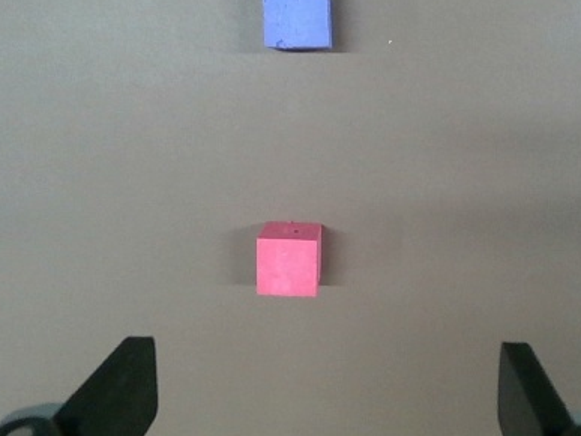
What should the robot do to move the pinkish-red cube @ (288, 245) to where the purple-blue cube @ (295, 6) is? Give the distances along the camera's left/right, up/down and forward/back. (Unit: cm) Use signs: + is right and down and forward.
[1.0, -22.7, -3.5]
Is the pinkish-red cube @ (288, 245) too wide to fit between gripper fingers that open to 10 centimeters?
Nope.
